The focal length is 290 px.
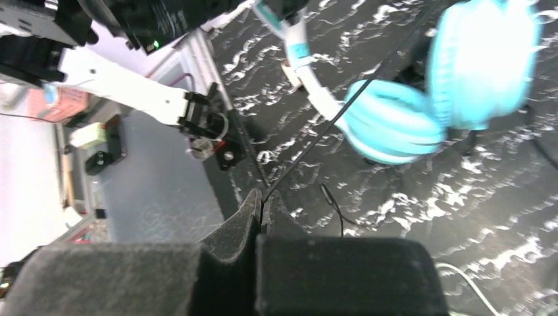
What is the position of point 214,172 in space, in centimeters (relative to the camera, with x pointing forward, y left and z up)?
(65.1, 14.9, -2.7)

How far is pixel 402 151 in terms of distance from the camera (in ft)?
0.771

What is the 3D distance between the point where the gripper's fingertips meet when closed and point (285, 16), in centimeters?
15.1

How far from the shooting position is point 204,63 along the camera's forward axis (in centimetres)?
73.2

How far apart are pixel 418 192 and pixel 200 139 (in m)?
0.485

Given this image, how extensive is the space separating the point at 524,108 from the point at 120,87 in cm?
59.8

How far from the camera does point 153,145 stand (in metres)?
0.769

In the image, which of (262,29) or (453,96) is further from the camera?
(262,29)

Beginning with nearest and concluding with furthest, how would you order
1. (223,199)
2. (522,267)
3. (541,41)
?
(522,267)
(541,41)
(223,199)

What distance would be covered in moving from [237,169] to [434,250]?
1.307 feet

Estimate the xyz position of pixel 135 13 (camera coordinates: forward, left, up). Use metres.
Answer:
(0.153, 0.078, 0.080)

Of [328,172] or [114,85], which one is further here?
[328,172]

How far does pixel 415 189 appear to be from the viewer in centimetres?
45.1

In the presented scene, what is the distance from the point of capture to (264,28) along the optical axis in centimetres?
65.7

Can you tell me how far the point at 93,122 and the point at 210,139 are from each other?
0.520 m

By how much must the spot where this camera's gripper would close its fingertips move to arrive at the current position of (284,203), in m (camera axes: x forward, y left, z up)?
(0.404, -0.018, -0.064)

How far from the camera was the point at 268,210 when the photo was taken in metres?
0.110

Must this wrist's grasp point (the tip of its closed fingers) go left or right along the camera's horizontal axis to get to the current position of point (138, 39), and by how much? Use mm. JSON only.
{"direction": "left", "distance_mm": 75}

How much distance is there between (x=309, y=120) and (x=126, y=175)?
1.831ft

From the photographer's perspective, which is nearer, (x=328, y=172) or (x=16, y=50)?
(x=16, y=50)

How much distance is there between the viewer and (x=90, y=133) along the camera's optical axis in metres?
0.869

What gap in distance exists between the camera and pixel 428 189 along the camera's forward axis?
44.3 centimetres

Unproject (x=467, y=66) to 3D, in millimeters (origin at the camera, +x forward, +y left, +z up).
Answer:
(188, -125, 63)

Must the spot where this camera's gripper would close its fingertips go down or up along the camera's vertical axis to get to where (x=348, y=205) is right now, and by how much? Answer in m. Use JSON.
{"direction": "down", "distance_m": 0.060}

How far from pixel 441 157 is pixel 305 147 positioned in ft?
0.762

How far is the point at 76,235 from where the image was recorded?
865 millimetres

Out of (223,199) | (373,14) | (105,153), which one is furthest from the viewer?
(105,153)
